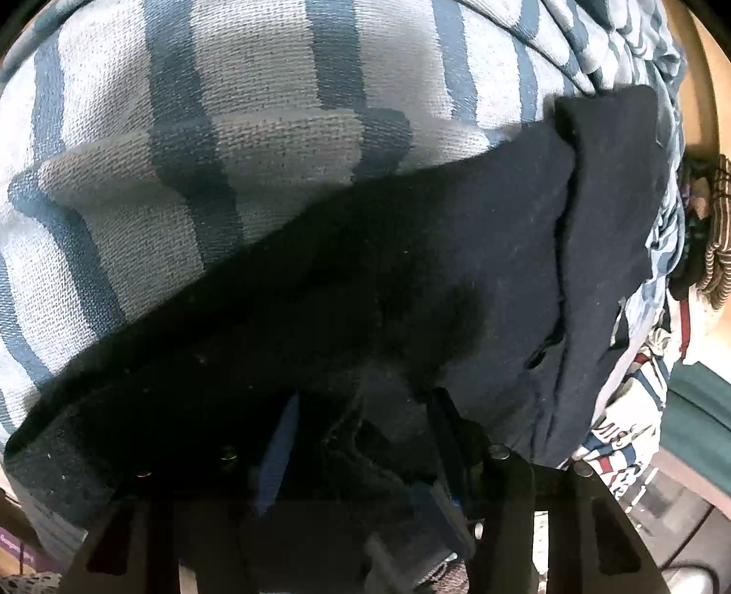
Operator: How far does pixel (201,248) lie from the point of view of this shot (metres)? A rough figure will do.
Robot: 0.07 metres, roughly.
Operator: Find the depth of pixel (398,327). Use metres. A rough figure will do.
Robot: Around 0.11 metres.
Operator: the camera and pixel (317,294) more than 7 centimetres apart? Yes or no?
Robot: Yes.
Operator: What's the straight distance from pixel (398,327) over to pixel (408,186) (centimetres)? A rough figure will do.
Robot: ~5 centimetres
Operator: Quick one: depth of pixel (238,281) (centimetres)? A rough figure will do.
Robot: Looks like 8 centimetres.
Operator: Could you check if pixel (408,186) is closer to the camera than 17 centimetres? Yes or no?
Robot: Yes.
